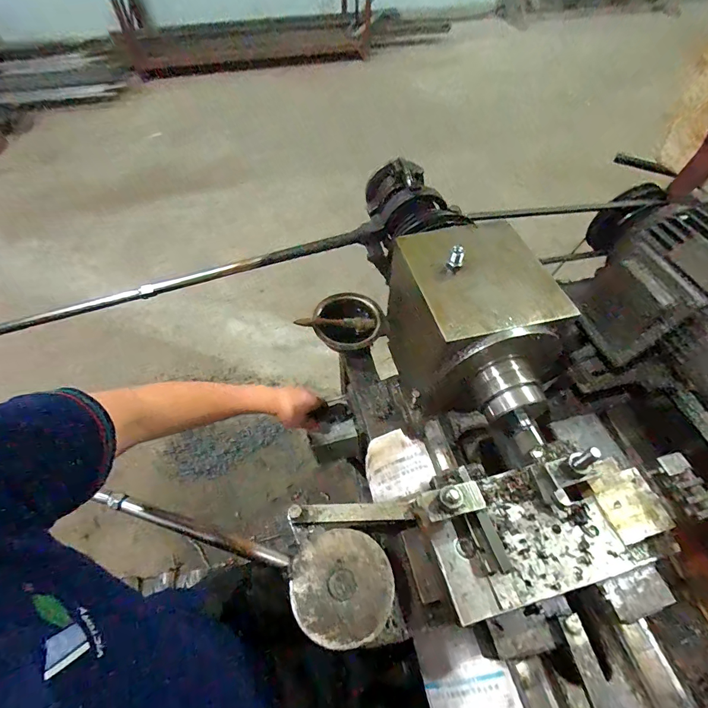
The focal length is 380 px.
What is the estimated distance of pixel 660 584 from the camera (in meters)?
0.39

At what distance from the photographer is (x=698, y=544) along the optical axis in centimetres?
47.0

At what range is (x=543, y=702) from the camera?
347mm

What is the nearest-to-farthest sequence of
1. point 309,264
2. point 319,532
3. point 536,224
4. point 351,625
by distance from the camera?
point 351,625
point 319,532
point 536,224
point 309,264

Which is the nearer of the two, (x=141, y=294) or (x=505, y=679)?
(x=505, y=679)

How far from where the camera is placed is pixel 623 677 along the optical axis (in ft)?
1.25

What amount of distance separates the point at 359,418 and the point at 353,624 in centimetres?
35.4

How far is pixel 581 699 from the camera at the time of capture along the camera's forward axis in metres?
0.37

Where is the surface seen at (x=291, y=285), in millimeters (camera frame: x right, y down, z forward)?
(-276, -302, 1688)

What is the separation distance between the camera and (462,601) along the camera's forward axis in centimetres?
33.7

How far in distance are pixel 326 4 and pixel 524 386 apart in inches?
15.06

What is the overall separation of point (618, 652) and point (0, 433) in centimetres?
59.9

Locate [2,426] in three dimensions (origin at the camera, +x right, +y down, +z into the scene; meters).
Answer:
(-0.261, 0.054, 0.282)

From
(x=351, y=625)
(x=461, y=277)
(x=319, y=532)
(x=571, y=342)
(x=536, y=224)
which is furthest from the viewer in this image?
(x=536, y=224)

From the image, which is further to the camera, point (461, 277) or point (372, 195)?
point (372, 195)

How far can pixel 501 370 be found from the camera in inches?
16.23

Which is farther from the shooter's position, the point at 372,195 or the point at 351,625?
the point at 372,195

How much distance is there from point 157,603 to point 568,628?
0.44 meters

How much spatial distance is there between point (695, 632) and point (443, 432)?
393 mm

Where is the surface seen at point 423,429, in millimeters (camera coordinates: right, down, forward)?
(95, 104, 524)

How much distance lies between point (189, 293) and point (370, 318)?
1240 mm

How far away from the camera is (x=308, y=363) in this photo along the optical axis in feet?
5.38

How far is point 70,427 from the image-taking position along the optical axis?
0.31 metres
